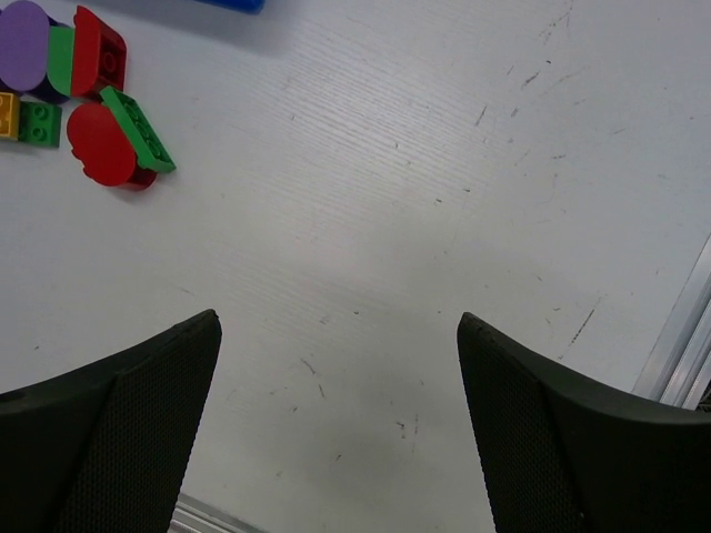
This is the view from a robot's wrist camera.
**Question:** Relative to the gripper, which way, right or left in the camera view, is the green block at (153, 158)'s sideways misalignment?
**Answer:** left

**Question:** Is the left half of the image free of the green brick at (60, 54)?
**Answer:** no

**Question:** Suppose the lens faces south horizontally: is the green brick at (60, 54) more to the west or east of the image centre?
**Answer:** east

